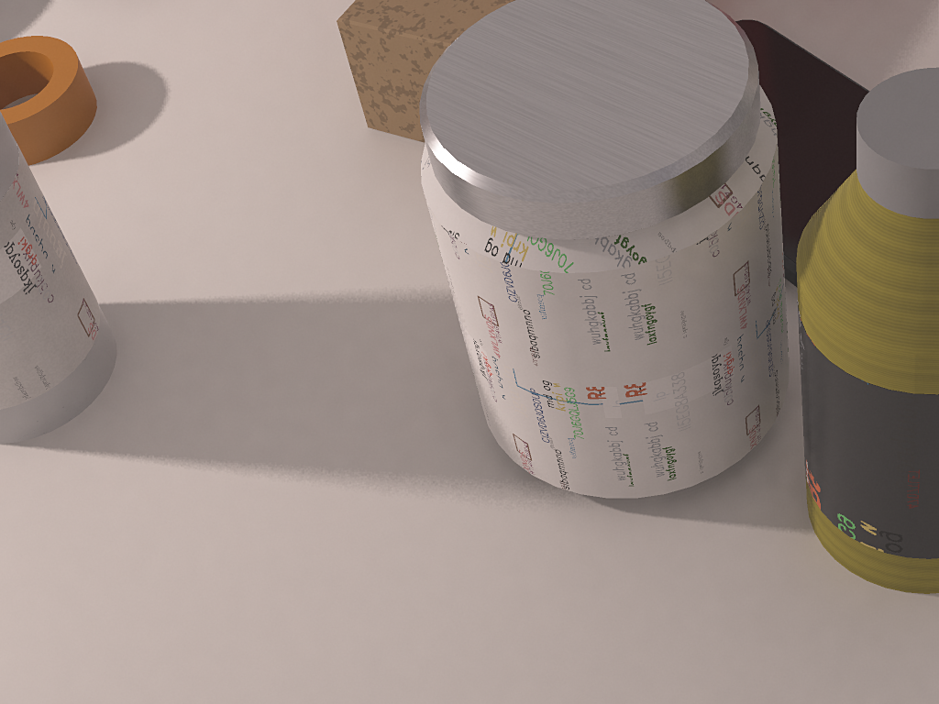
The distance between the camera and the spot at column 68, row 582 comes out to 0.439 m.
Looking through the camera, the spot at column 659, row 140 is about 0.349 m away.
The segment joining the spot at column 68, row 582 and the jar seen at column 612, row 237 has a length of 0.185 m.
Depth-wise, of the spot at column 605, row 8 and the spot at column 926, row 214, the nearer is the spot at column 926, row 214.
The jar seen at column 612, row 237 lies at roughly 0.354 m from the camera.
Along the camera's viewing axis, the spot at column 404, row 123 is 0.531 m out.
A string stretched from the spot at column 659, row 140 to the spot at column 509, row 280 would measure 0.047 m.
